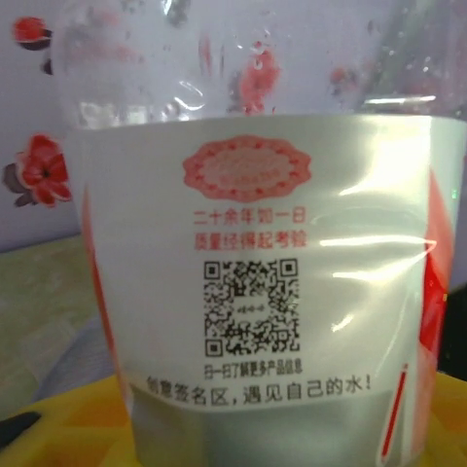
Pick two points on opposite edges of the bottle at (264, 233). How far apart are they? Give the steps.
Real size ≈ 6.2 cm
Opposite edges: (86, 233), (451, 233)
Size in the image = 451 - 86 = 365 px
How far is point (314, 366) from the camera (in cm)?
5.5
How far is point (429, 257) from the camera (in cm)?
6.4
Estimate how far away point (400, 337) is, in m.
0.061
